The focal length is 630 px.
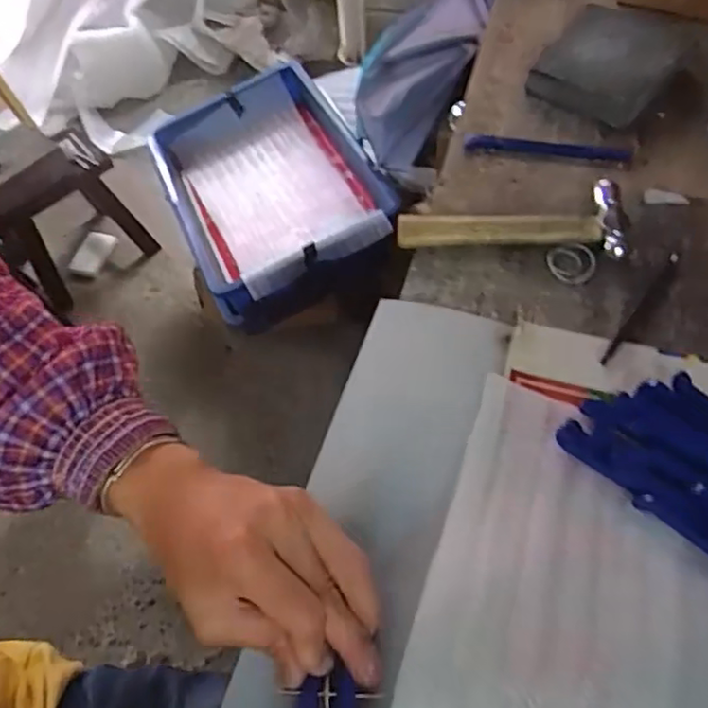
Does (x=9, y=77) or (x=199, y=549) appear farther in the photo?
(x=9, y=77)

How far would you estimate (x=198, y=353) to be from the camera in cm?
117.4

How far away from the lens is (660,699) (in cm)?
27.5

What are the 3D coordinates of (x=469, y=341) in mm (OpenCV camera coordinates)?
(72, -8, 393)

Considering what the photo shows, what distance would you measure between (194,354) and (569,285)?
0.885 m

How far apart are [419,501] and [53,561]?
2.726 feet

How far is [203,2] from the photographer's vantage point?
5.092 feet

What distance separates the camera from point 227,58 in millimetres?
1525

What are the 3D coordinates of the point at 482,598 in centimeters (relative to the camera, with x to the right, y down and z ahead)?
(6.0, 11.5, 29.7)

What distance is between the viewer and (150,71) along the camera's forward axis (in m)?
1.552

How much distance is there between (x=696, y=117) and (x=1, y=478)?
53.7 centimetres

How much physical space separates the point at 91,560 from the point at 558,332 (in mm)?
841

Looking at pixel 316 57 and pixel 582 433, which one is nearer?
pixel 582 433

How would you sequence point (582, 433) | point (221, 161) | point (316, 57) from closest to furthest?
point (582, 433) < point (221, 161) < point (316, 57)

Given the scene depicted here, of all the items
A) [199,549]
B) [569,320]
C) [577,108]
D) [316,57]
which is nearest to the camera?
[199,549]

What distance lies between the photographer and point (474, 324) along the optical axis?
0.400 m

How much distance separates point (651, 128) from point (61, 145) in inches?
38.12

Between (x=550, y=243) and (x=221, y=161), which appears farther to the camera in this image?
(x=221, y=161)

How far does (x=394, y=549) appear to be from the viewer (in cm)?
32.0

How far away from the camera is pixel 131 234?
128.5 cm

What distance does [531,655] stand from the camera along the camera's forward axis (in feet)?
0.929

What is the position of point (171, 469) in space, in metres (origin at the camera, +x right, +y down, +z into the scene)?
(-0.093, 0.059, 0.321)

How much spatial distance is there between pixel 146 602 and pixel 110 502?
0.700 meters
